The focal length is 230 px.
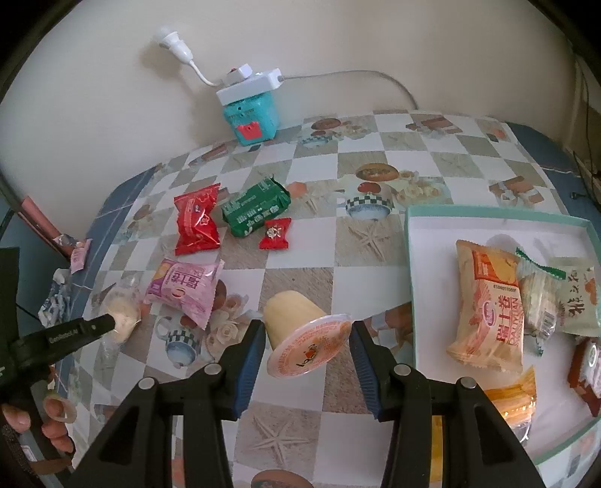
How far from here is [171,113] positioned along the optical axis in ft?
1.236

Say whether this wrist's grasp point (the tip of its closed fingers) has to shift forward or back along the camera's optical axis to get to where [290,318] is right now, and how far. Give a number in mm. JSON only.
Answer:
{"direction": "back", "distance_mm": 23}

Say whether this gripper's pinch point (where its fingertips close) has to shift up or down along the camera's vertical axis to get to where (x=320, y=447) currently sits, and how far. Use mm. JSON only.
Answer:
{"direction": "down", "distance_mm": 98}

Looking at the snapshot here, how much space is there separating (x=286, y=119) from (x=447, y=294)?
0.424 meters

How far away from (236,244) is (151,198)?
30.0cm

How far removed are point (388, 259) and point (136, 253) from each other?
36.7cm

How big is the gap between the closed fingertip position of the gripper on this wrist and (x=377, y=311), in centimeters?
7.5

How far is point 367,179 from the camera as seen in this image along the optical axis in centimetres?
25.8

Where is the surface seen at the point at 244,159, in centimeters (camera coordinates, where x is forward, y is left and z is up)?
(35.7, 10.3, 18.0)

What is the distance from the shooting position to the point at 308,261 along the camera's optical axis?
0.714 feet

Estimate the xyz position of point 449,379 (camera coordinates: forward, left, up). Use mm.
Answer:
(131, -107, -85)

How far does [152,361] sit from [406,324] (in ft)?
0.849

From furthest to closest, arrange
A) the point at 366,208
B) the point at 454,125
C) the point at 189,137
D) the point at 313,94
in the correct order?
the point at 189,137 → the point at 313,94 → the point at 454,125 → the point at 366,208

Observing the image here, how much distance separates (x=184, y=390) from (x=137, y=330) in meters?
0.234

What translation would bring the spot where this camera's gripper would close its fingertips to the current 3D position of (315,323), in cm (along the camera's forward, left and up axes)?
(-2.8, -0.4, 1.0)

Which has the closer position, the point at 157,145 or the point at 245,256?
the point at 245,256

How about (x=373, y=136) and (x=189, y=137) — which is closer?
(x=373, y=136)

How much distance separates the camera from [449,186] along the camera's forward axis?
0.223 meters

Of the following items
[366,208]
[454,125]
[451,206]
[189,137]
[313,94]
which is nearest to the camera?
[451,206]

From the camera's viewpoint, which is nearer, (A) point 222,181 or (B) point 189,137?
(A) point 222,181

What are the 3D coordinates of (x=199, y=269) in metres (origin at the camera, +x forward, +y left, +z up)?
(0.206, 0.101, -0.005)

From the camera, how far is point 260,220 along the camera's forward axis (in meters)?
0.251

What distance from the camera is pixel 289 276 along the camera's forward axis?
21.4cm

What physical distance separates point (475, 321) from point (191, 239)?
0.956 ft

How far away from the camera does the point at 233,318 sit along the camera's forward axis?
206 mm

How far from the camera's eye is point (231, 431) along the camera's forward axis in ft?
0.487

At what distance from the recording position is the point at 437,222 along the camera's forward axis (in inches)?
7.51
